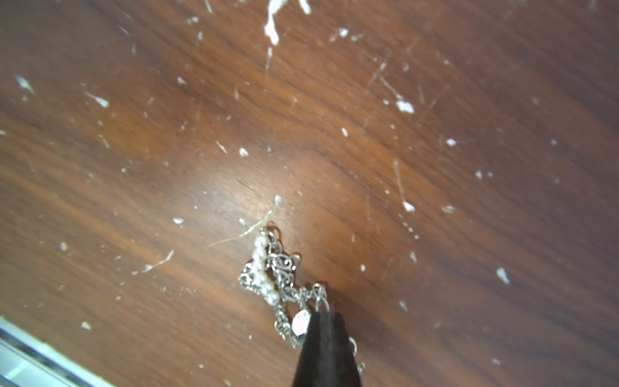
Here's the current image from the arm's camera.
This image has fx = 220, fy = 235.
For this image, determine the depth of the spot at pixel (464,343). In inches, please. Just the number.
4.1
the depth at the spot at pixel (333,67), in inches? Just the number.
3.5
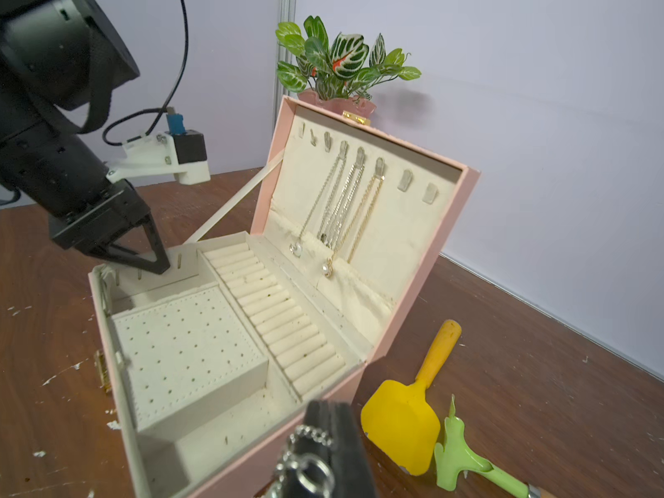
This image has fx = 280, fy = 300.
For this image, determine the depth of the spot at pixel (515,419). In inches, please. Just the number.
13.3
the depth at the spot at pixel (223,306), in inches? Just the number.
11.9
